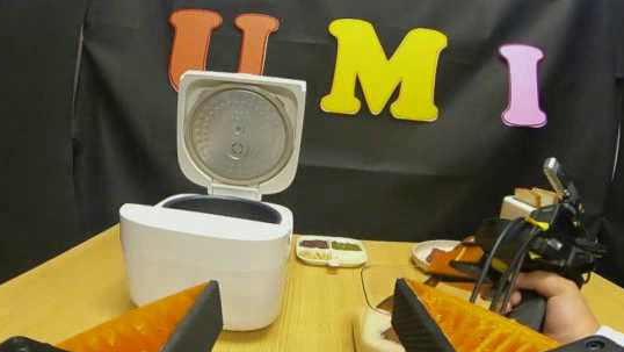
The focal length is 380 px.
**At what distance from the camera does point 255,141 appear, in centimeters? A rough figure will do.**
62

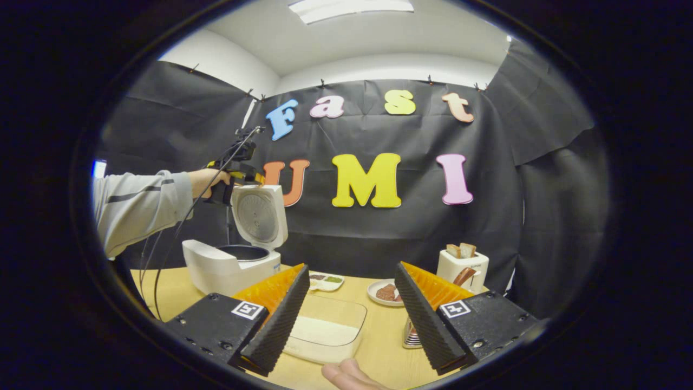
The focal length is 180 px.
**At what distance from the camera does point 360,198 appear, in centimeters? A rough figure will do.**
82

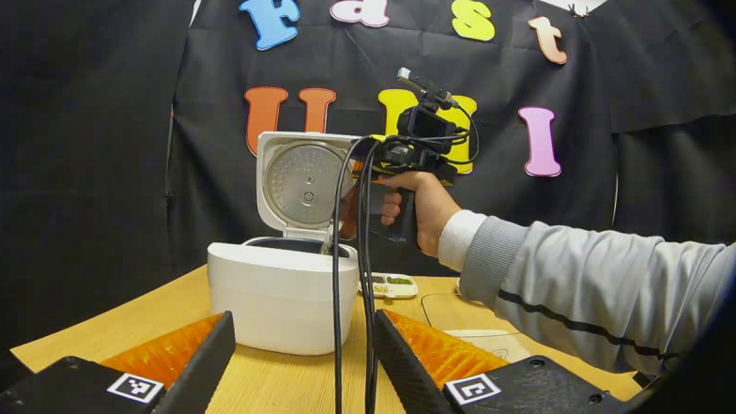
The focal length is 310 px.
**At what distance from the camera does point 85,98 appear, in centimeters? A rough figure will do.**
47

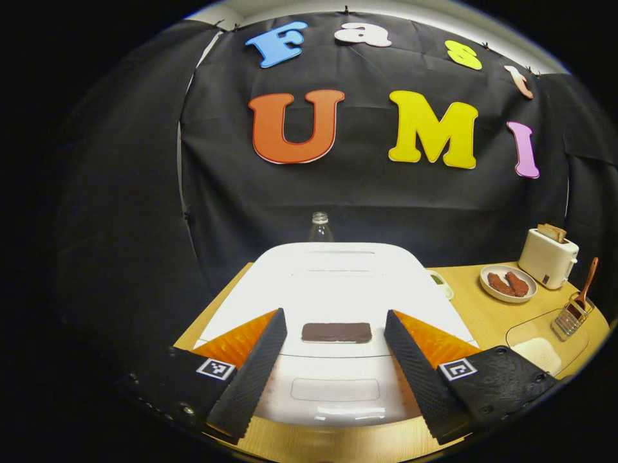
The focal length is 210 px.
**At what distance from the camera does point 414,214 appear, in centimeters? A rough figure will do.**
58

